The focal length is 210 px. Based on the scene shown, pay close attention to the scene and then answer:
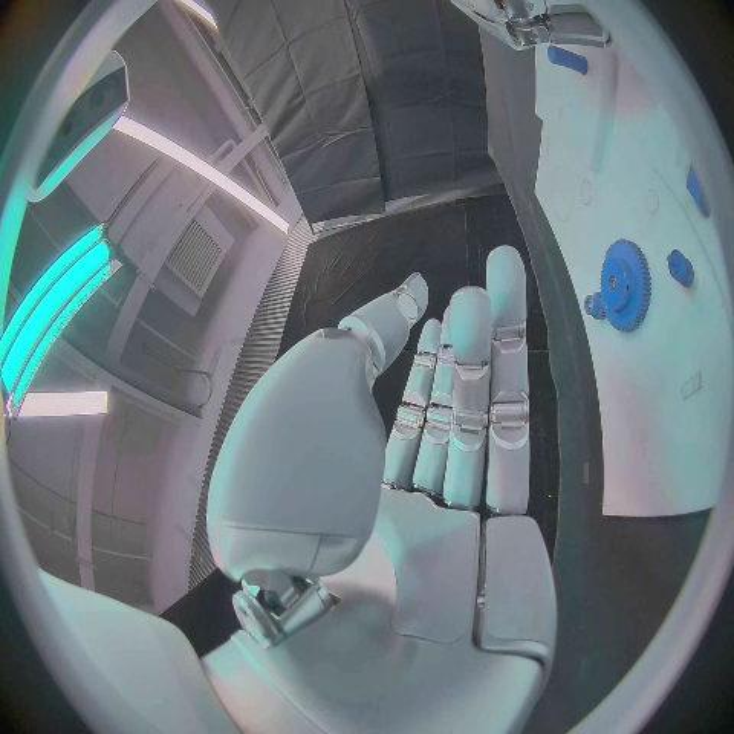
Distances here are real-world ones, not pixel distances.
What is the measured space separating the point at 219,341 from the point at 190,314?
0.411 metres

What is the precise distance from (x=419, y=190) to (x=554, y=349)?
1.115 meters

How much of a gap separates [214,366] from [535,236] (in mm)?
1835

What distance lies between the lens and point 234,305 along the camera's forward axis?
59.55 inches

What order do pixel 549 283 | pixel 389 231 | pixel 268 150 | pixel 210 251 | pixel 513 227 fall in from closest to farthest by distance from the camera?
pixel 549 283
pixel 513 227
pixel 389 231
pixel 210 251
pixel 268 150

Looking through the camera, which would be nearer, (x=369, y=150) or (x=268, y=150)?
(x=369, y=150)

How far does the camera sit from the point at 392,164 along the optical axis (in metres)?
0.917

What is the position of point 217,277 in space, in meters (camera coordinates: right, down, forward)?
(-1.437, -0.683, 1.568)

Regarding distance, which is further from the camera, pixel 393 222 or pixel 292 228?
pixel 292 228

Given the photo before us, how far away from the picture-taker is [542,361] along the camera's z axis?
1.883 ft

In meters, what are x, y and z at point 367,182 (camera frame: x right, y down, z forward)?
(-0.021, -0.853, 1.015)

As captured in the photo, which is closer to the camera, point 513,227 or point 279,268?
point 513,227

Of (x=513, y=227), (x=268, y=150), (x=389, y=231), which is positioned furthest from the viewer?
(x=268, y=150)

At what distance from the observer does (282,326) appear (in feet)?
3.871

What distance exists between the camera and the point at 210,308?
151.6cm

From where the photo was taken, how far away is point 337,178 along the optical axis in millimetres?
1009

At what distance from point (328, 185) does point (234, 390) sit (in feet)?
3.920

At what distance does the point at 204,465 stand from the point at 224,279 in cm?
134.7

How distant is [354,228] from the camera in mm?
1222

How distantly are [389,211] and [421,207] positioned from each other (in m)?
0.205

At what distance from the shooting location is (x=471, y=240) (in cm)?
82.0

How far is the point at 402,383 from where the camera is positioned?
72.4 cm

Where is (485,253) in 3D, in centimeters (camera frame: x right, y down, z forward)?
(49.2, -39.9, 76.9)
